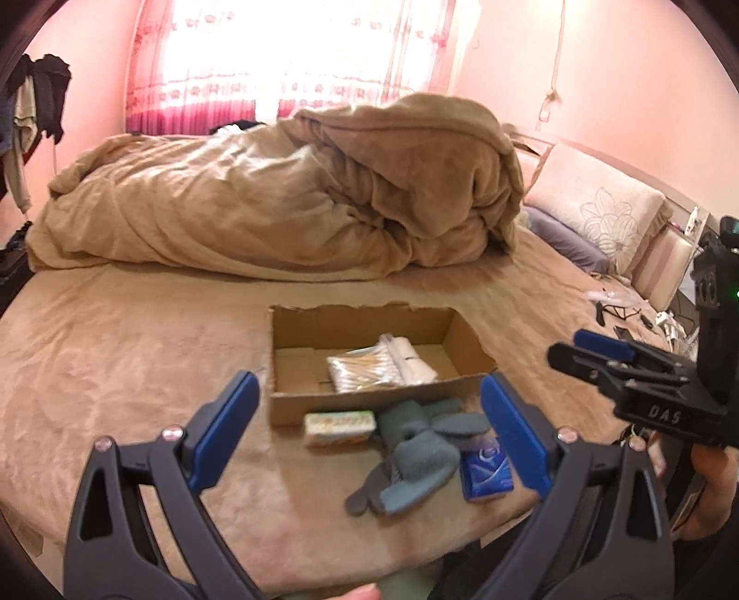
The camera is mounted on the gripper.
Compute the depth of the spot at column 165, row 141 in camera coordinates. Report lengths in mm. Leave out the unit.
586
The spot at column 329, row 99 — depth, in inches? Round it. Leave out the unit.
85
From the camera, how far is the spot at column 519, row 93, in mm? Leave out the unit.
1521
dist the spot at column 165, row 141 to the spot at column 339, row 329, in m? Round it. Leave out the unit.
0.80
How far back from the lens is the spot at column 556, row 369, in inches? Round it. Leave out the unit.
6
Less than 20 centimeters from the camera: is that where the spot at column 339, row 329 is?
No
